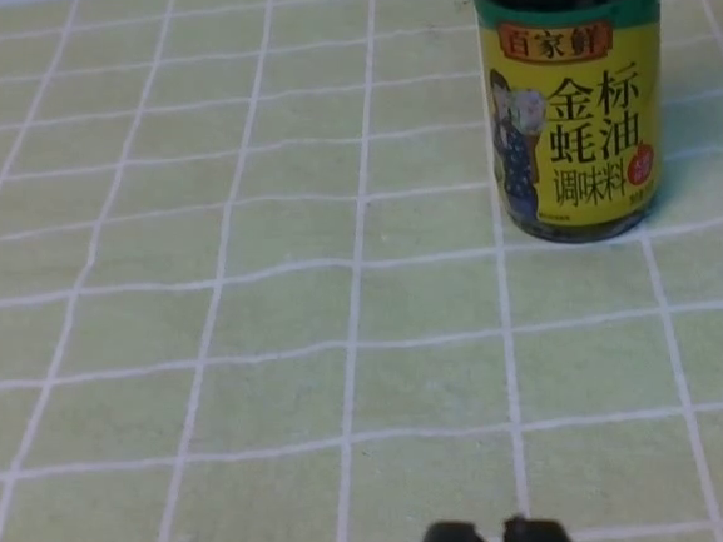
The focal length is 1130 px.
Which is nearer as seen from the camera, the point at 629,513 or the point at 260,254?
the point at 629,513

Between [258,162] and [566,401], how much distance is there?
175mm

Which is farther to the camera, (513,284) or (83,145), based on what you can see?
(83,145)

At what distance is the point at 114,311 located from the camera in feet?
1.254

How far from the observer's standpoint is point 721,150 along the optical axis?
1.284ft

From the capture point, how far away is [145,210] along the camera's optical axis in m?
0.425

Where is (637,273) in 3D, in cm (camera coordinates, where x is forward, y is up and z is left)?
(35.0, -0.1, -8.7)

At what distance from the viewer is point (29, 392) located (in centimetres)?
35.8

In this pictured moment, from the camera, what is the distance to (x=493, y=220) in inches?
15.13

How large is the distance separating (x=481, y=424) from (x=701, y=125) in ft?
0.523

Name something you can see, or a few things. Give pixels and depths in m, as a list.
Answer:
- oyster sauce bottle (574, 108): 0.334 m

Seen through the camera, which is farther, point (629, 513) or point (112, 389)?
point (112, 389)

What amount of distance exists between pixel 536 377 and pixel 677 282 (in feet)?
0.190

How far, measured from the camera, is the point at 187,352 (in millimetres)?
359

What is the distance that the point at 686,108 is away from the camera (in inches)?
16.37

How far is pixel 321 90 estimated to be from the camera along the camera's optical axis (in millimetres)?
472

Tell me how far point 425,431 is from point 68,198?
0.626 feet

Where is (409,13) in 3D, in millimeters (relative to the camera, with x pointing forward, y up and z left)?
(512, 115, -22)
